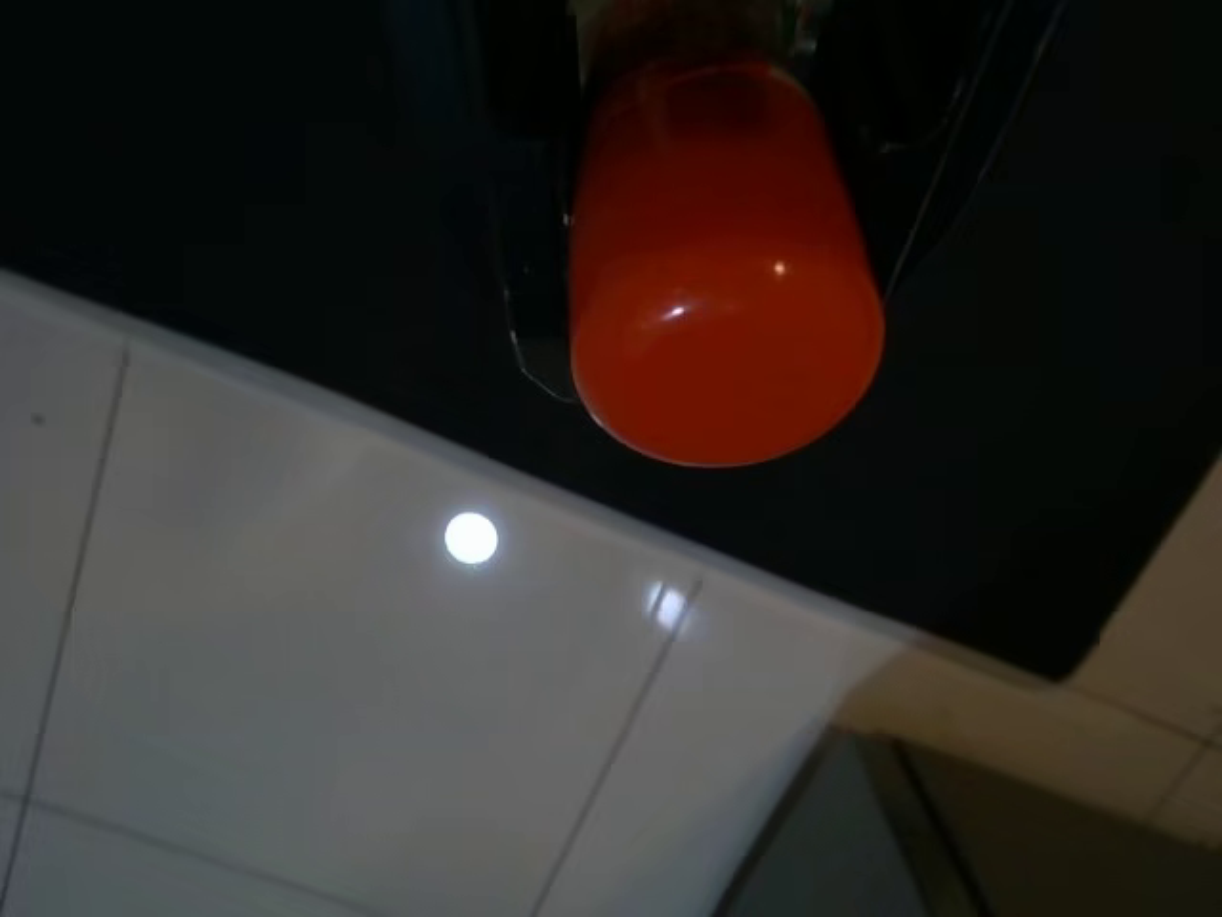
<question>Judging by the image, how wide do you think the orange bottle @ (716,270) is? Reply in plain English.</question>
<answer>1.0 in wide.</answer>
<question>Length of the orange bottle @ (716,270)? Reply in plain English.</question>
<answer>1.5 in, roughly.</answer>
